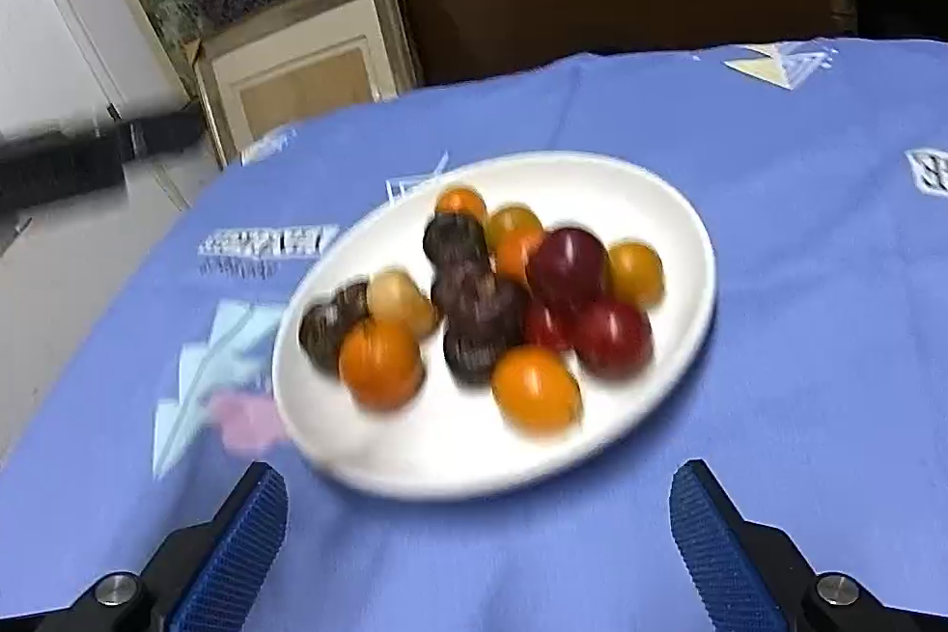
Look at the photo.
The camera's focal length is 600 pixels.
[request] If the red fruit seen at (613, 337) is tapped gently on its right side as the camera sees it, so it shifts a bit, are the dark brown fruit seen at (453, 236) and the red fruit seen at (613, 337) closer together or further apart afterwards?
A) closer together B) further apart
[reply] A
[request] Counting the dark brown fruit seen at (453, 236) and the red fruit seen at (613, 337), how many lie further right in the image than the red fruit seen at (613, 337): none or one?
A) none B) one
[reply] A
